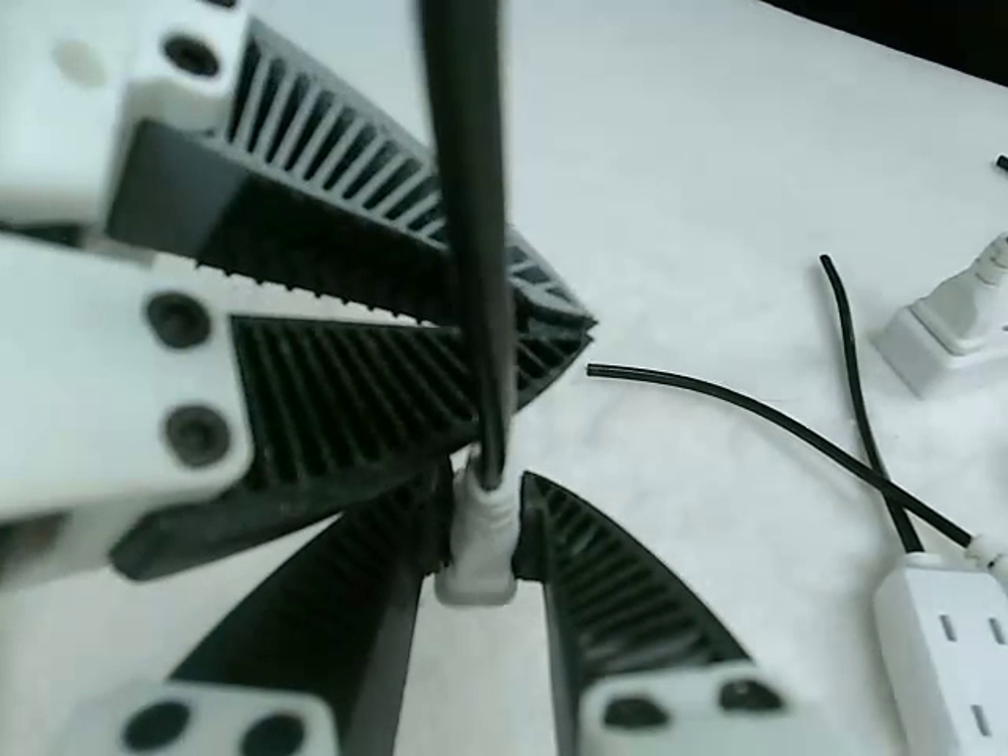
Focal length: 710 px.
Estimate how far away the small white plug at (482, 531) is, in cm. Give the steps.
Physical size ~ 1.2 cm
Endpoints: (450, 530), (518, 534)
Size in the image = sqrt((518 - 450)**2 + (534 - 530)**2) = 68 px
Distance from the camera = focal length * physical size / size in the image = 710 * 1.2 / 68 = 12.5 cm
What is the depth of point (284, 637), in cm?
8.6
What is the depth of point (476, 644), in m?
0.201
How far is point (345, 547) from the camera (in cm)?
10.5
